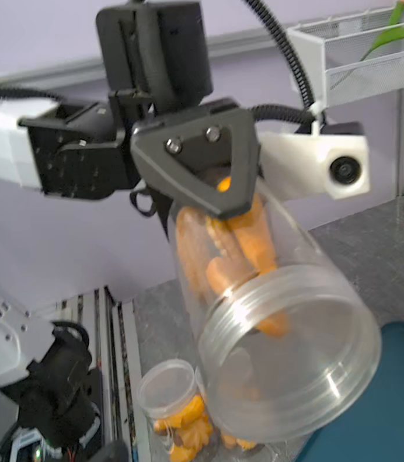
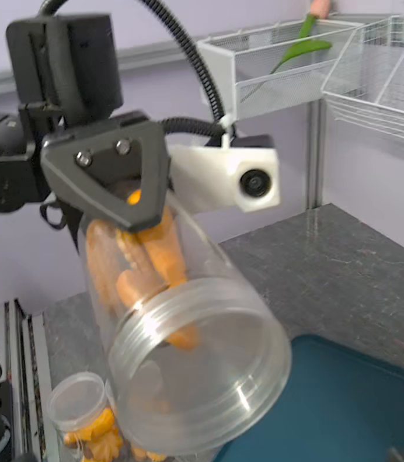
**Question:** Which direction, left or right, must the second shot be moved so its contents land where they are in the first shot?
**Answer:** right

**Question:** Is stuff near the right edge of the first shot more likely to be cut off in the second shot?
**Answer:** no

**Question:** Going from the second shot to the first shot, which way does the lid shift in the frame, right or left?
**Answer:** right

